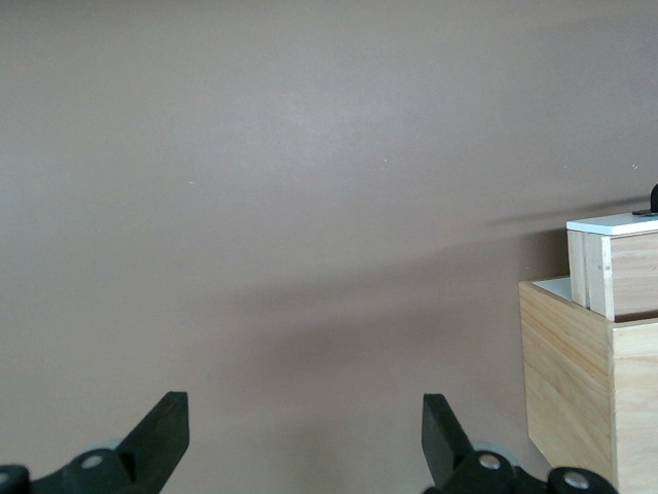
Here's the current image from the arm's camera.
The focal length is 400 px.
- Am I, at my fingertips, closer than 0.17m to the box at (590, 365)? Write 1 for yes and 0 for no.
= 0
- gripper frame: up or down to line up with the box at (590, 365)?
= down
